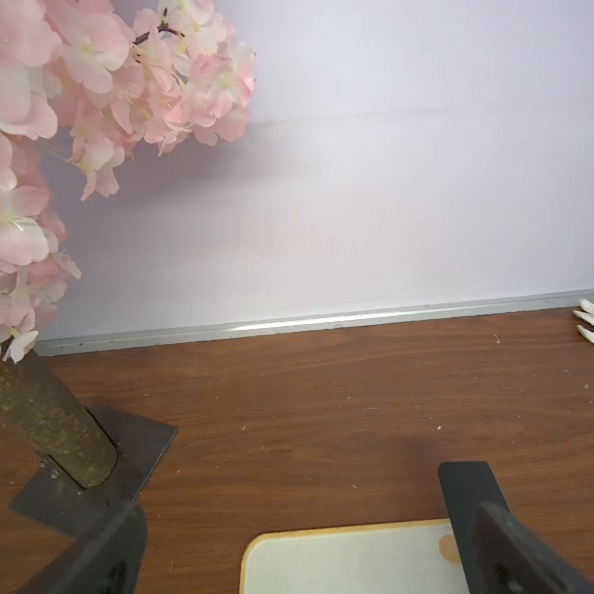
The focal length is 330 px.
The straight-line distance between the gripper tips and the dark square metal base plate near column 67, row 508 is 41.7 centimetres.
